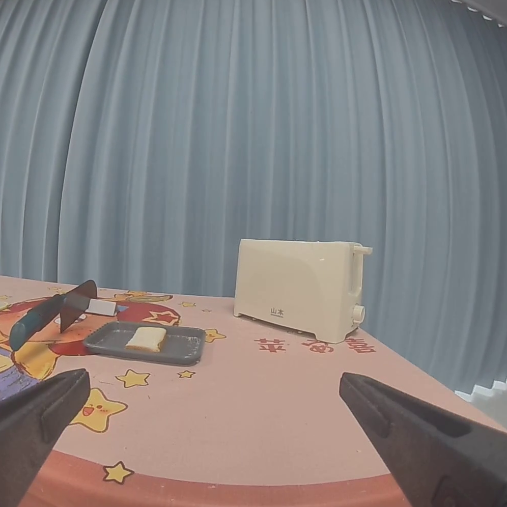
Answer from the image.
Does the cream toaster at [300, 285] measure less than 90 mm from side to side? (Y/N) N
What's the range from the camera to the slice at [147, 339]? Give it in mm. 341 mm
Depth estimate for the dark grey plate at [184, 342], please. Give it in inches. 14.6 in
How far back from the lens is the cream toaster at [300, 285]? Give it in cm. 42.0 cm
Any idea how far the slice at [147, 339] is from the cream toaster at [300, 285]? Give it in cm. 25.2 cm
